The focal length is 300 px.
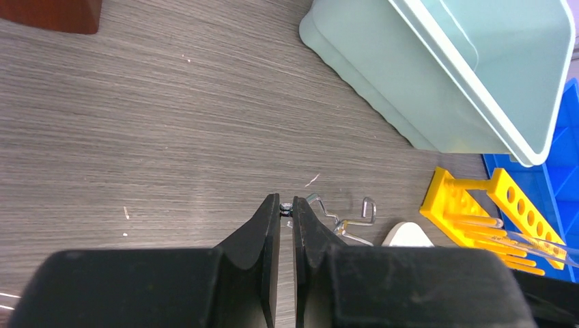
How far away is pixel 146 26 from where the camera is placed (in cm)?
25.3

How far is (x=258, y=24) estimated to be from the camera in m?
0.306

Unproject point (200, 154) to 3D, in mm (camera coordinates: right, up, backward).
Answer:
(-83, 9, -273)

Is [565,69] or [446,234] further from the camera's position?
[446,234]

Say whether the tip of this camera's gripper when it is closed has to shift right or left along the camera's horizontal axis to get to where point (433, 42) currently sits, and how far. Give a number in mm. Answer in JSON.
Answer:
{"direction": "right", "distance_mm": 113}

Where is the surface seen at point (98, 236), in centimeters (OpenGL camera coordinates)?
(-15.1, -5.7, -23.2)

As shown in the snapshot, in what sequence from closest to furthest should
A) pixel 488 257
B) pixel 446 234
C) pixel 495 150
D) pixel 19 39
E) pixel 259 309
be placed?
pixel 488 257 < pixel 259 309 < pixel 19 39 < pixel 495 150 < pixel 446 234

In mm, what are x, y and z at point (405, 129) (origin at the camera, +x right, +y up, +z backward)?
(150, 46, -382)

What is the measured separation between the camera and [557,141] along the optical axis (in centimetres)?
56.7

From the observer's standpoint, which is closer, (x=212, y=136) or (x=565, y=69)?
(x=212, y=136)

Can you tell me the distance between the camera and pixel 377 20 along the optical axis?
9.39 inches

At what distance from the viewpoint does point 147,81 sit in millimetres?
252

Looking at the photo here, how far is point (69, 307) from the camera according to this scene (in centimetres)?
3.0

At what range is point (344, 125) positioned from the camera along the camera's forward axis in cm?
36.0

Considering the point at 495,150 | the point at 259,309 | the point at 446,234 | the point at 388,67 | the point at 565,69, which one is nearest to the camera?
the point at 259,309

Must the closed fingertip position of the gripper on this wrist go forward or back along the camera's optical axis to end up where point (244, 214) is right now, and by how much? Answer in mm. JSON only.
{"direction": "forward", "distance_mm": 144}

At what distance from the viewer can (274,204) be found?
126 mm

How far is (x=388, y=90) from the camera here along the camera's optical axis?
31.8cm

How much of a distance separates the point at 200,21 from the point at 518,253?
1.861 feet

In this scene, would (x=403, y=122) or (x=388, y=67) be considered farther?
(x=403, y=122)

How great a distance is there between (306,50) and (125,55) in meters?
0.185

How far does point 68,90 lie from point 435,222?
1.514 ft

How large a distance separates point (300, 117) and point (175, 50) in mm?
141

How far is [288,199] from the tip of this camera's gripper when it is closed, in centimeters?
17.0

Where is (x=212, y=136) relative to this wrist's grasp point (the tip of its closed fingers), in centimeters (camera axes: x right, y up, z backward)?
(-7.0, 4.5, -13.0)

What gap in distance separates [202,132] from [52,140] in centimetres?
11.2

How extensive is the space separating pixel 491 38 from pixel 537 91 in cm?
11.0
